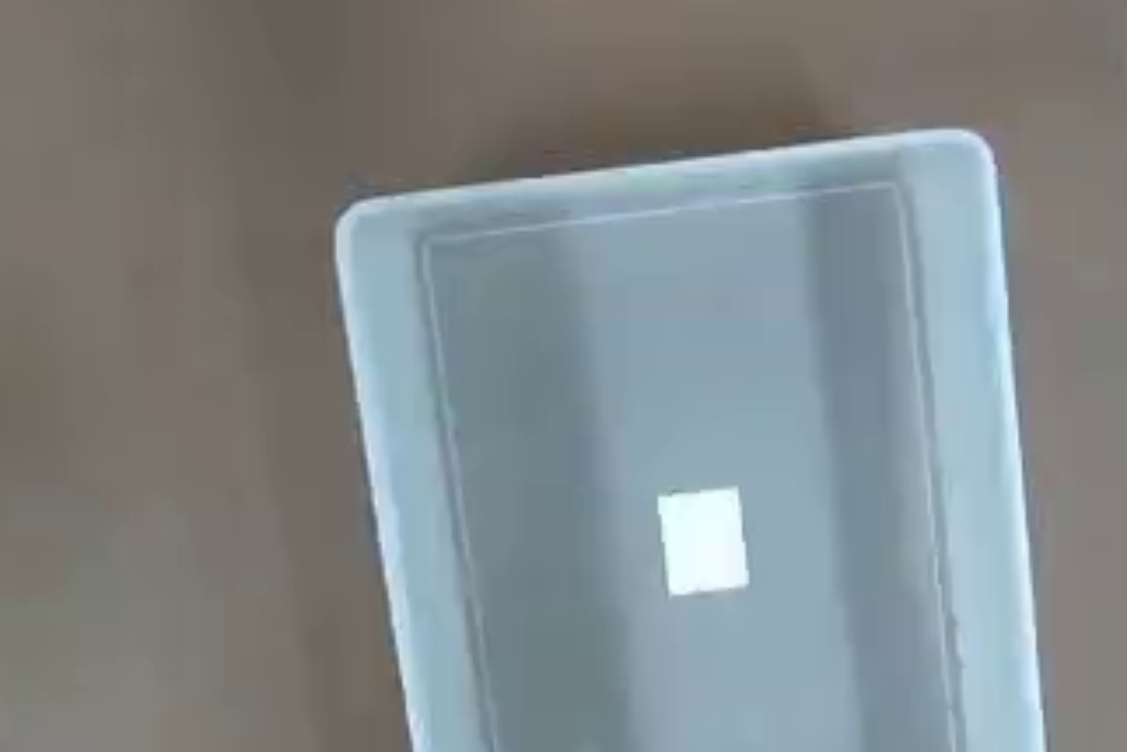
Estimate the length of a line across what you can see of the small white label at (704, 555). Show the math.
Real size ≈ 4.6 cm
Edges: (697, 491), (708, 591)
Apparent size = √((708 − 697)² + (591 − 491)²) = 101 px
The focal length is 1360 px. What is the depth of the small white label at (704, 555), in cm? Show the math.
Distance = focal length × real size ÷ apparent size = 1360 × 4.6 ÷ 101 = 61.9 cm
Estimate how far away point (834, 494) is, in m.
0.599
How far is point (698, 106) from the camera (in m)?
0.580
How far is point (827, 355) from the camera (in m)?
0.592
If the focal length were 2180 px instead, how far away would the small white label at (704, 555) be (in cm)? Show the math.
Distance = focal length × real size ÷ apparent size = 2180 × 4.6 ÷ 101 = 99.3 cm
